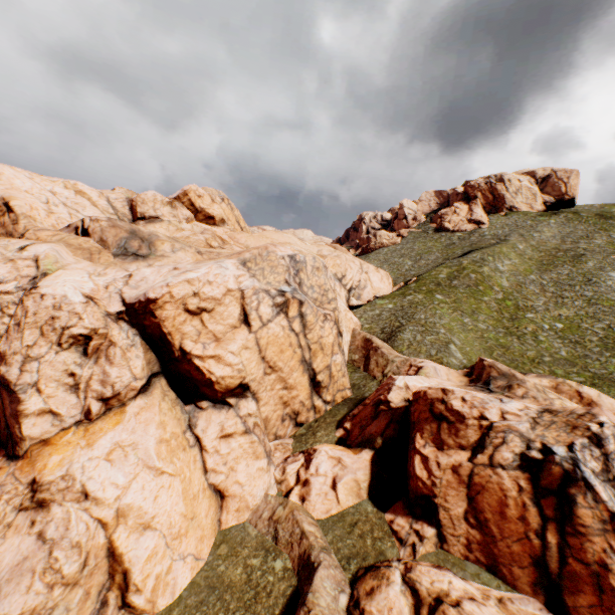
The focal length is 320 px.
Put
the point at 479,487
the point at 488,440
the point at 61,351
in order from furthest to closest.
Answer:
1. the point at 61,351
2. the point at 488,440
3. the point at 479,487

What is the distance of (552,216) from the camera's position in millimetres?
75856

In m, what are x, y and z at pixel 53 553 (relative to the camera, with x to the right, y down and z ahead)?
(-10.94, 10.60, 13.68)

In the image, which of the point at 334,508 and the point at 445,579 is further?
the point at 334,508

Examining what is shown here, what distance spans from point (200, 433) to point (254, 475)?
4.57 metres

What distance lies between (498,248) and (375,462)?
53418mm

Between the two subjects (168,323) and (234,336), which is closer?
(168,323)

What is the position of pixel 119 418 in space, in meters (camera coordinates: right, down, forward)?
(-11.26, 6.64, 19.06)

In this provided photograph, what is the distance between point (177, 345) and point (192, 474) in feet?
26.6

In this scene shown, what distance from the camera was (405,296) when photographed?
48055 mm

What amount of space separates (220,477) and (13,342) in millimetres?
15242

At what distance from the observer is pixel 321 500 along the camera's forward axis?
19.7 metres

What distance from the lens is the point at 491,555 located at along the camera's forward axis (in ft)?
50.5

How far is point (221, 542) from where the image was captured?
1808 cm

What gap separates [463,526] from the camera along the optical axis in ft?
53.7

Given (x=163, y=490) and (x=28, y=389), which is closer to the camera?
(x=163, y=490)

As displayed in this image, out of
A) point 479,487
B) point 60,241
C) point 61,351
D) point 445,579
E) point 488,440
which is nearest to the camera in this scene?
point 445,579

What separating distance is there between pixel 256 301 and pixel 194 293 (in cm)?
470

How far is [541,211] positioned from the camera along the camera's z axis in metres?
80.3

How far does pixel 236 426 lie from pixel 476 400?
51.1ft

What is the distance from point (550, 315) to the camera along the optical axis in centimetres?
4331

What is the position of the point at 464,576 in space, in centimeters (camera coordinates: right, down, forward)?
(744, 1275, 1516)

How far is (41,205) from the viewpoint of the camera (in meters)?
32.5
